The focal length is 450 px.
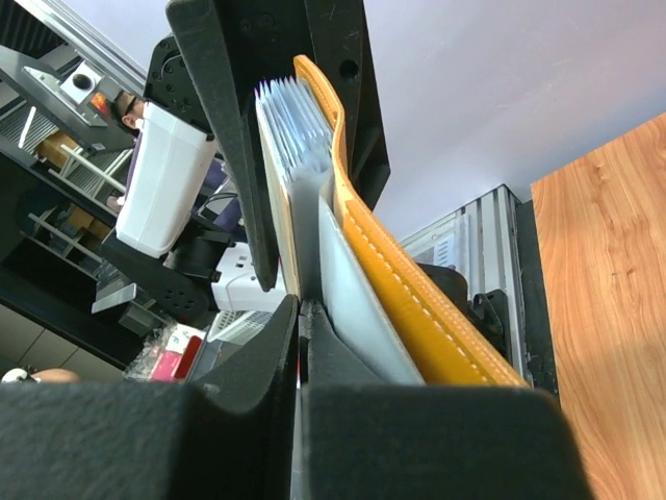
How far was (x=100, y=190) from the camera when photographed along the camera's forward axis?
414.8 centimetres

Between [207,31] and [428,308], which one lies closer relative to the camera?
[428,308]

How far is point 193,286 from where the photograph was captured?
1.480 ft

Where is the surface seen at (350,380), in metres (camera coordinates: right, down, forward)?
(0.003, 0.023, 0.079)

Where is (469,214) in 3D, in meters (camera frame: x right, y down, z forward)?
(0.217, -0.057, 0.718)

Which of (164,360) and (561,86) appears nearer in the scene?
(561,86)

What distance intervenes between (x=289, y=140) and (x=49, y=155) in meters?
4.717

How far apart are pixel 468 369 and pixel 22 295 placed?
4475 mm

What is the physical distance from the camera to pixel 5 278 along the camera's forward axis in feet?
12.038

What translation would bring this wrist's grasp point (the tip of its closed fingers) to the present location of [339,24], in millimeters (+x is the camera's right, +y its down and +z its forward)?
(12, -107, 26)

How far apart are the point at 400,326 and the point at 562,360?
1.404 feet

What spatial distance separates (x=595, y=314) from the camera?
451 mm

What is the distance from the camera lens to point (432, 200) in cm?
74.7

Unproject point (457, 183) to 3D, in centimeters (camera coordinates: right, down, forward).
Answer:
(19.7, -10.5, 71.6)

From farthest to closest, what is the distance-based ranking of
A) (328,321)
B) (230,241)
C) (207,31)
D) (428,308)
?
(230,241)
(207,31)
(328,321)
(428,308)

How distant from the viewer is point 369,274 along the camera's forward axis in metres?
0.095

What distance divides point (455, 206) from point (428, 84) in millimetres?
217

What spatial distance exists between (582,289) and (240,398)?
0.498m

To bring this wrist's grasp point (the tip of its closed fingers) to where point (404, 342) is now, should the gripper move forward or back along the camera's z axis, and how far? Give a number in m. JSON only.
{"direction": "back", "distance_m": 0.062}

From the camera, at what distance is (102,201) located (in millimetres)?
4176

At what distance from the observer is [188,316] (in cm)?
47.2

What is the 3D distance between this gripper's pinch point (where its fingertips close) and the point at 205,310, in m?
0.341

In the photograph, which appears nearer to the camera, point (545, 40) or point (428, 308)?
point (428, 308)

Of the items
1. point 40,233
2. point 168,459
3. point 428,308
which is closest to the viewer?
point 168,459

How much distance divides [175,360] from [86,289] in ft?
4.681

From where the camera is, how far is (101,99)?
70.0 centimetres

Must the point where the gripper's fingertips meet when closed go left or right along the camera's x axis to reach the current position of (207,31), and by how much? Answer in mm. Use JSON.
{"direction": "left", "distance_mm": 40}
